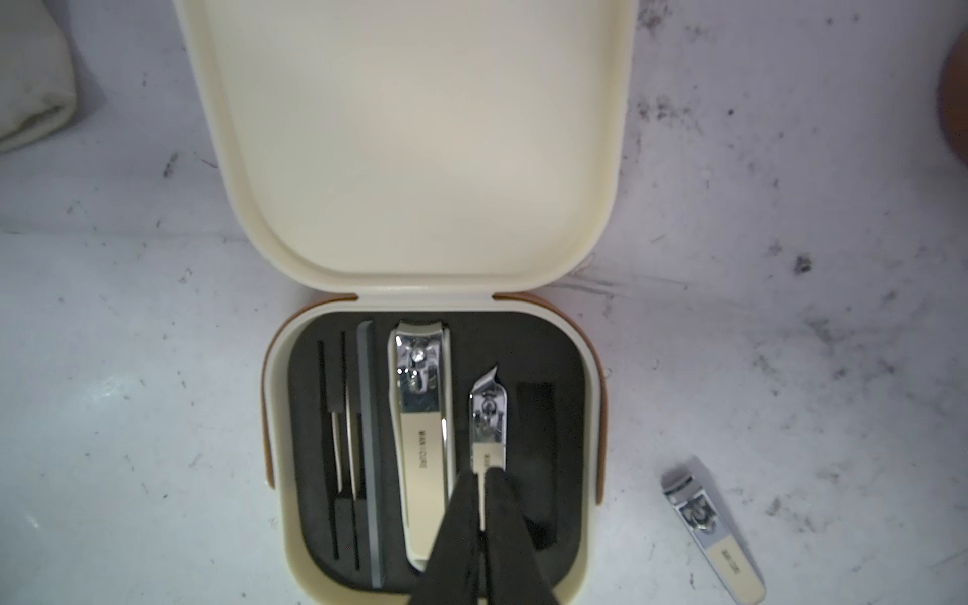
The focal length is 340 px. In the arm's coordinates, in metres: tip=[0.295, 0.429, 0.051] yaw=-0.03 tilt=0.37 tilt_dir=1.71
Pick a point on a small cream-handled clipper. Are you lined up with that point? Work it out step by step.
Small cream-handled clipper: pixel (687, 494)
Spot straight below the gripper: (480, 490)
Offset right in the picture ≈ 0.074 m
Offset up in the picture ≈ -0.019 m
Picture right, in the arm's axes = (cos(yaw), sin(yaw)) = (cos(-0.03), sin(-0.03)) = (1.000, -0.030)
Picture up, in the arm's axes = (-sin(yaw), cos(yaw)) = (0.030, 1.000)
Move = offset right × picture right + offset up × picture up = 0.074 × (1.000, -0.030) + (-0.019) × (0.030, 1.000) = (0.073, -0.021) m
Target = tip + move = (0.295, 0.429) + (0.073, -0.021) = (0.368, 0.408) m
Length of the move = √(0.073² + (-0.021)²) = 0.076 m
Lined up (within 0.02 m)? 0.076 ≥ 0.02, so no
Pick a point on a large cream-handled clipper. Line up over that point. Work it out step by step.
Large cream-handled clipper: pixel (418, 347)
Spot straight below the gripper: (480, 490)
Offset right in the picture ≈ -0.020 m
Offset up in the picture ≈ 0.035 m
Picture right, in the arm's axes = (cos(yaw), sin(yaw)) = (cos(-0.03), sin(-0.03)) = (1.000, -0.030)
Picture up, in the arm's axes = (-sin(yaw), cos(yaw)) = (0.030, 1.000)
Move = offset right × picture right + offset up × picture up = -0.020 × (1.000, -0.030) + 0.035 × (0.030, 1.000) = (-0.019, 0.036) m
Target = tip + move = (0.295, 0.429) + (-0.019, 0.036) = (0.276, 0.465) m
Length of the move = √((-0.019)² + 0.036²) = 0.041 m
Lined up before moving (within 0.02 m)? 0.041 ≥ 0.02, so no
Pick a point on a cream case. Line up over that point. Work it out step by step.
Cream case: pixel (418, 129)
Spot straight below the gripper: (480, 490)
Offset right in the picture ≈ -0.017 m
Offset up in the picture ≈ 0.093 m
Picture right, in the arm's axes = (cos(yaw), sin(yaw)) = (cos(-0.03), sin(-0.03)) = (1.000, -0.030)
Picture up, in the arm's axes = (-sin(yaw), cos(yaw)) = (0.030, 1.000)
Move = offset right × picture right + offset up × picture up = -0.017 × (1.000, -0.030) + 0.093 × (0.030, 1.000) = (-0.014, 0.094) m
Target = tip + move = (0.295, 0.429) + (-0.014, 0.094) = (0.281, 0.523) m
Length of the move = √((-0.014)² + 0.094²) = 0.095 m
Lined up before moving (within 0.02 m)? 0.095 ≥ 0.02, so no
